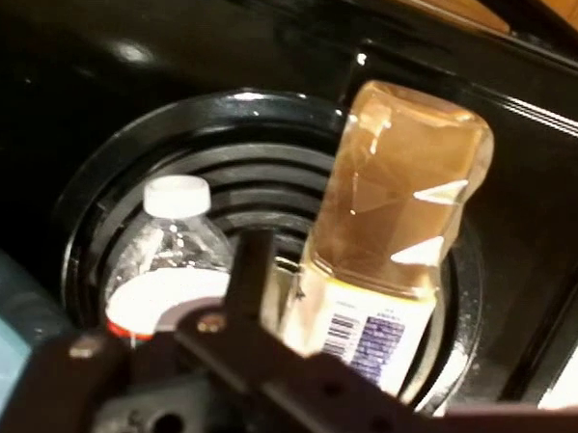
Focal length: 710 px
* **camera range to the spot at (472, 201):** 365 mm
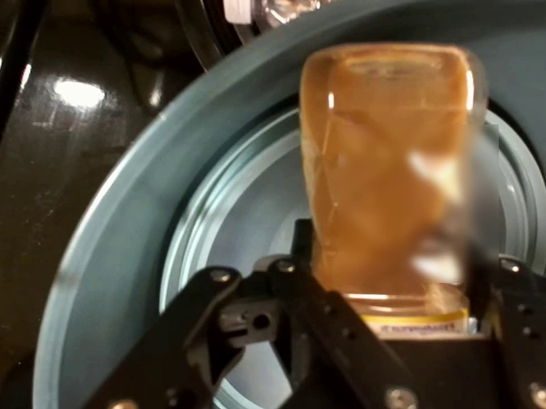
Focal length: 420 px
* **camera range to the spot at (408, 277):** 143 mm
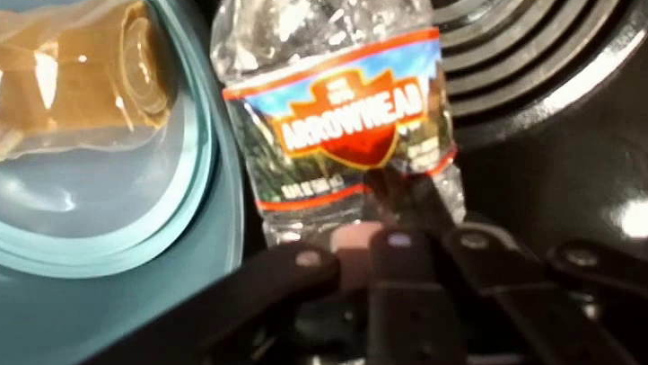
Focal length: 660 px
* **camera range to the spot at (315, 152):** 171 mm
